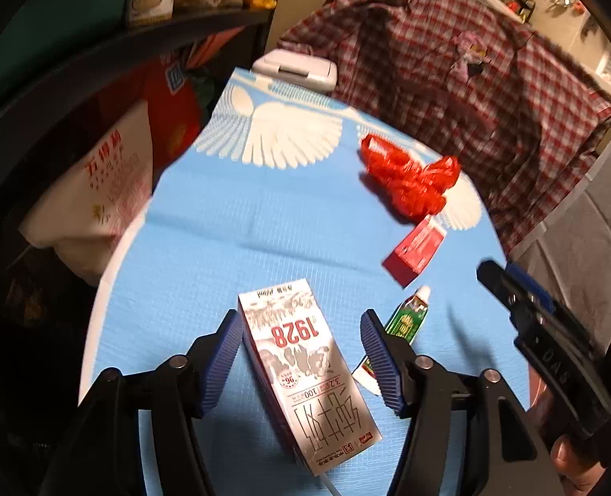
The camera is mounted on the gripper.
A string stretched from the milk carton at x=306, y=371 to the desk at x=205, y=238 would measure 13 cm.
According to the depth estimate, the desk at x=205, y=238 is 19 cm from the camera.
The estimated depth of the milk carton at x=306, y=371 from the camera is 13 cm.
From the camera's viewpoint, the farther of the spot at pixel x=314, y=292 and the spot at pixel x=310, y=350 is the spot at pixel x=314, y=292.
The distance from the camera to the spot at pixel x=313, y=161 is 29 cm.
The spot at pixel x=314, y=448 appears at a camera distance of 10 cm.
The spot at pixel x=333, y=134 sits 33 cm from the camera.
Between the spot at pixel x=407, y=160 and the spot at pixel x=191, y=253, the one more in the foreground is the spot at pixel x=191, y=253.
